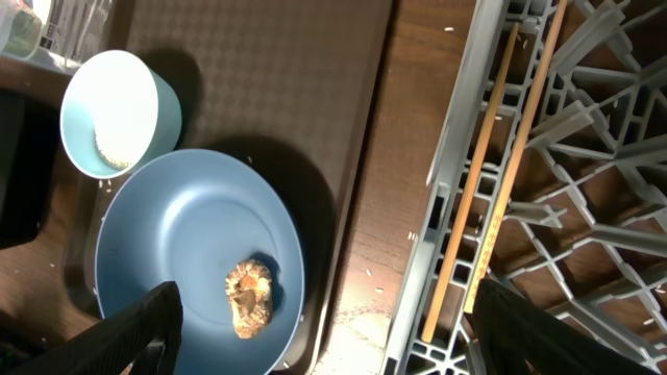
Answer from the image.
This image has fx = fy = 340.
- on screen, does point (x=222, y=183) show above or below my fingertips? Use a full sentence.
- In the 2D image, point (x=222, y=183) is above the fingertips.
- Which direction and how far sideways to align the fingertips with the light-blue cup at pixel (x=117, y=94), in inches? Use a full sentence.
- In the left-right direction, the light-blue cup at pixel (x=117, y=94) is displaced from the claw by 9 inches to the left.
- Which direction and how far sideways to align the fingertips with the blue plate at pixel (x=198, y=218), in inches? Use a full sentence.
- In the left-right direction, the blue plate at pixel (x=198, y=218) is displaced from the claw by 5 inches to the left.
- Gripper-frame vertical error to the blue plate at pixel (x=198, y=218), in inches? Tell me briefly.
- Shift 4 inches down.
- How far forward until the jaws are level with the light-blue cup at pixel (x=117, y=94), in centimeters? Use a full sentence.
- Depth-wise, along the approach, the light-blue cup at pixel (x=117, y=94) lies in front of the fingers by 28 centimeters.
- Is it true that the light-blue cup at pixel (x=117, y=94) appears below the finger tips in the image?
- No.
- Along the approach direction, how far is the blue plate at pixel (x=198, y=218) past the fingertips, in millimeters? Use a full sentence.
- For the fingertips to be even with the blue plate at pixel (x=198, y=218), the arm must advance 209 millimeters.
